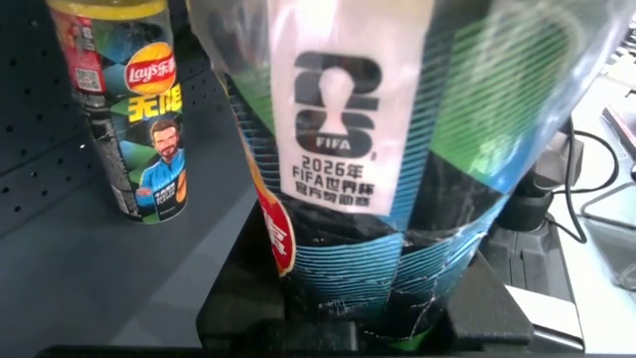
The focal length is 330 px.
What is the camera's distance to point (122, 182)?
276 millimetres

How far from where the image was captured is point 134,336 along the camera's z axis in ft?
0.774

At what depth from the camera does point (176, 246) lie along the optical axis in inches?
12.06

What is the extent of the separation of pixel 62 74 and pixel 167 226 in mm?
168

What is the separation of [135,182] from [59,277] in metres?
0.095

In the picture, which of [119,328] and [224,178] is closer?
[119,328]

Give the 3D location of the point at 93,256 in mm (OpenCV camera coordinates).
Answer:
(-195, 64, 277)

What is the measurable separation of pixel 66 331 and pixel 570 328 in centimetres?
51.1

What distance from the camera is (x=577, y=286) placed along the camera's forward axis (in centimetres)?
43.0

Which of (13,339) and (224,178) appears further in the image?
(224,178)

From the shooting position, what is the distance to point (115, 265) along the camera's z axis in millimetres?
276

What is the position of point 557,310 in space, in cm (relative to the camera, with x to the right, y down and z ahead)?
(29.8, 15.9, 39.7)

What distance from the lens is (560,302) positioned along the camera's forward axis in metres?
0.406

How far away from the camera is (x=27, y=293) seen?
0.243m

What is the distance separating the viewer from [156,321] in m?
0.248

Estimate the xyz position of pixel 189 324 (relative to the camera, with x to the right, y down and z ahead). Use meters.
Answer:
(-0.101, 0.111, 0.251)

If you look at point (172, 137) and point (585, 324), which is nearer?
point (172, 137)

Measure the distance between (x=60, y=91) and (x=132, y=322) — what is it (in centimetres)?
22.0

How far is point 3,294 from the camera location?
0.784ft

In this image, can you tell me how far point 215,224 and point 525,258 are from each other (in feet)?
1.394

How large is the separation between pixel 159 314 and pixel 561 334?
0.436 metres
